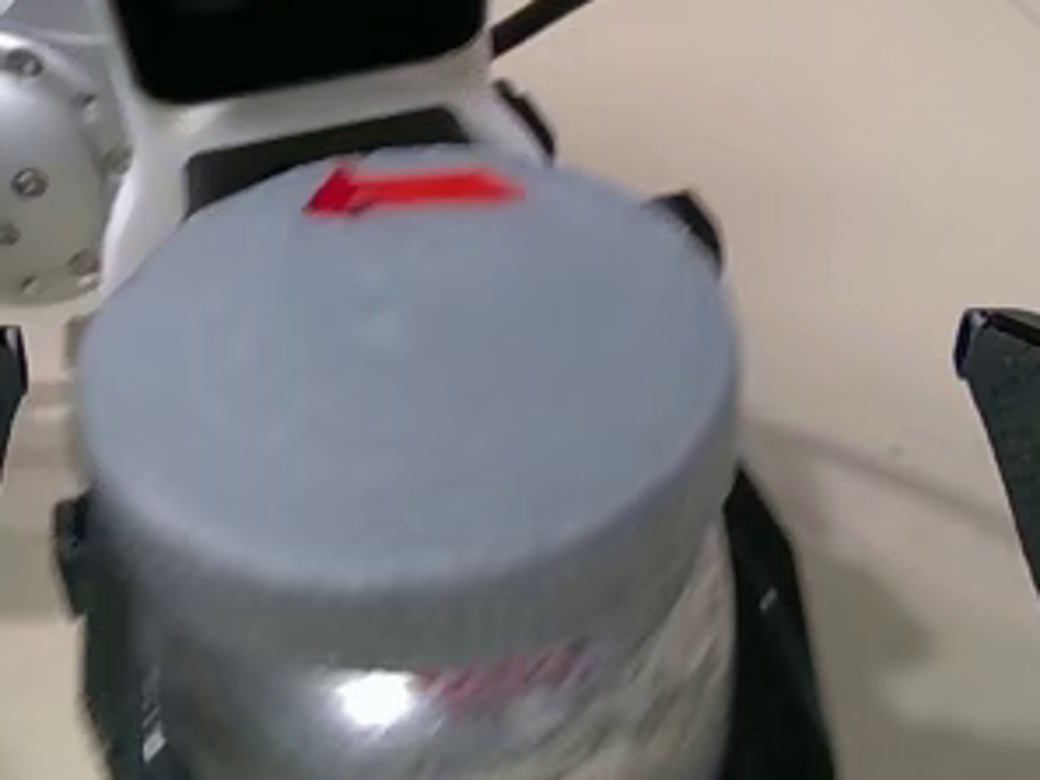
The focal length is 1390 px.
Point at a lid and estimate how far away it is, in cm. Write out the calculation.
Location: (407, 417)
Edges: (89, 460), (732, 358)
Apparent size = √((732 − 89)² + (460 − 358)²) = 651 px
Real size ≈ 4.2 cm
Distance = focal length × real size / apparent size = 1390 × 4.2 / 651 = 9.0 cm
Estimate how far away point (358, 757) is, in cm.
8.6
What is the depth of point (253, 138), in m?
0.16
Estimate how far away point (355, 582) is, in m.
0.08
